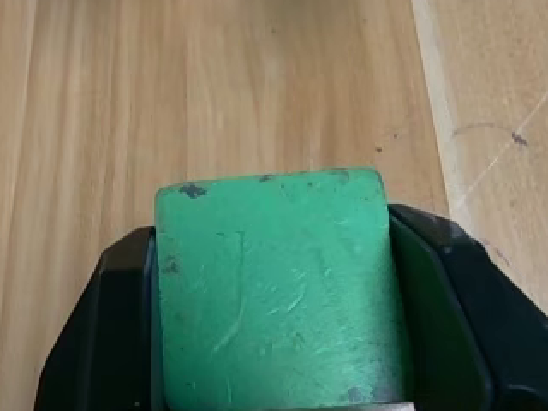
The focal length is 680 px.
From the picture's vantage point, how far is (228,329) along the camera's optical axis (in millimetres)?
118

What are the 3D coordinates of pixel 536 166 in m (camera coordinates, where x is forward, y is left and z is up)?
(0.219, -0.079, 0.012)

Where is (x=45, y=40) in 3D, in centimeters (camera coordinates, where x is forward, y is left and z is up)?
(22.9, 8.0, 5.8)

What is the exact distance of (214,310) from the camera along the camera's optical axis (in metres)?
0.119

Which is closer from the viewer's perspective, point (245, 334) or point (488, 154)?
point (245, 334)

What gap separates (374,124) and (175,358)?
0.128 m

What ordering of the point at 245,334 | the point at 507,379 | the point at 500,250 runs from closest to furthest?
the point at 507,379
the point at 245,334
the point at 500,250

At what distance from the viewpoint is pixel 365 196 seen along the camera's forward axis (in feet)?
0.419

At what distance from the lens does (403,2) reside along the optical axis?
0.795ft

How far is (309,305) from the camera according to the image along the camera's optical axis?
0.120 m

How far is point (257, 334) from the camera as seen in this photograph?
0.118 metres

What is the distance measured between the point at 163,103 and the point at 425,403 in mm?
143

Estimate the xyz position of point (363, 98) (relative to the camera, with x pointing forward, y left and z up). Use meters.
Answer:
(0.226, -0.028, 0.035)

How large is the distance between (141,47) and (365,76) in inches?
3.03

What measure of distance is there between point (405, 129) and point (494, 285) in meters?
0.122

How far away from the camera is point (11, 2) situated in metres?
0.232

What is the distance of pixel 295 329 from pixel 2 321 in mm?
110

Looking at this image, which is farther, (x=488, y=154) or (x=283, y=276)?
(x=488, y=154)

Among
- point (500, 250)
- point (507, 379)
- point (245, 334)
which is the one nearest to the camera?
point (507, 379)

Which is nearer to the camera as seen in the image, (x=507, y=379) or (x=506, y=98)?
(x=507, y=379)

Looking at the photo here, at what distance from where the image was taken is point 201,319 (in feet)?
0.389

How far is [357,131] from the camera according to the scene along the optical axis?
222mm
